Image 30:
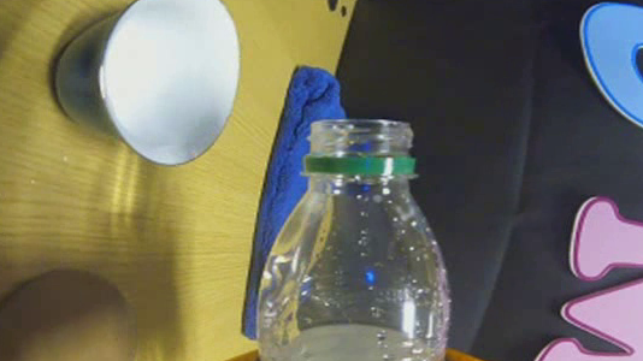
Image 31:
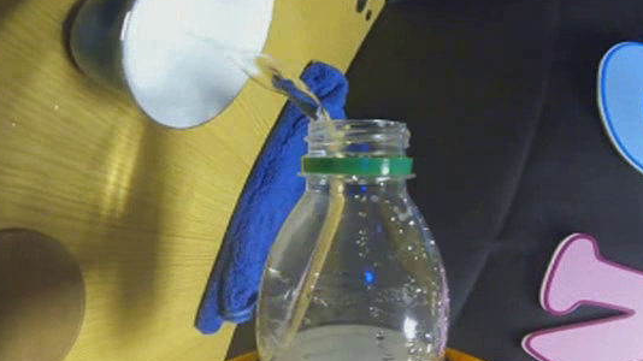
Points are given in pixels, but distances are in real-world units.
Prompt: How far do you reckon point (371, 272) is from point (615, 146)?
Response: They're about 0.468 metres apart.

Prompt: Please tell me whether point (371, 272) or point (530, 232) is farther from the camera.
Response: I think point (530, 232).

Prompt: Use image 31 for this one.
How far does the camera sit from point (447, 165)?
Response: Around 0.452 metres.

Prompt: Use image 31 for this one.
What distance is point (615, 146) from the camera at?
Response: About 0.383 metres from the camera.

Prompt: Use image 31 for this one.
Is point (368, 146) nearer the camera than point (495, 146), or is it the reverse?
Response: Point (368, 146), by the look of it.

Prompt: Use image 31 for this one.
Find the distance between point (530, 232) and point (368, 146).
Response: That's roughly 0.385 metres.

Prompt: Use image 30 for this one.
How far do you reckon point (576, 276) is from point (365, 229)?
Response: 0.406 metres or so.

